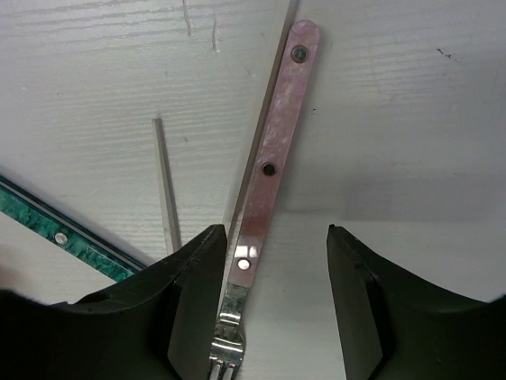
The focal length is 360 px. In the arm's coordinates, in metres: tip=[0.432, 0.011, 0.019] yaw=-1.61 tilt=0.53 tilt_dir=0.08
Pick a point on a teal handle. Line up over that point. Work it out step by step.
Teal handle: pixel (8, 198)
Spot straight below the gripper: (277, 219)
Error right in the image ≈ -0.124 m
Error up in the image ≈ 0.011 m
Image right, in the arm's axes = (cos(yaw), sin(yaw)) = (cos(-1.61), sin(-1.61)) = (-0.039, -0.999)
Image up, in the arm's axes = (-sin(yaw), cos(yaw)) = (0.999, -0.039)
Move = error right × image right + error up × image up = -0.124 × (-0.039, -0.999) + 0.011 × (0.999, -0.039) = (0.016, 0.123) m
Goal = tip + move = (0.432, 0.011) + (0.016, 0.123) = (0.448, 0.134) m
Distance to move = √(0.016² + 0.123²) = 0.124 m
Already lined up (within 0.02 m)? 0.124 ≥ 0.02, so no
